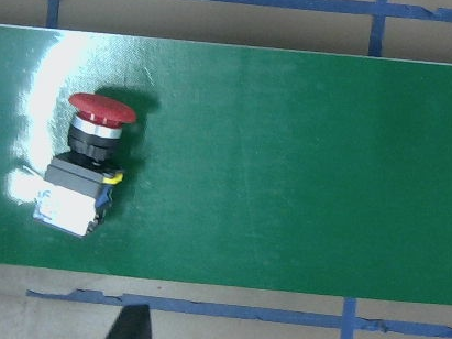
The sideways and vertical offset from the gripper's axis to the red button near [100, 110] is 4 inches left and 2 inches up.
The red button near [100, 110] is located 7 inches from the end effector's fingertips.
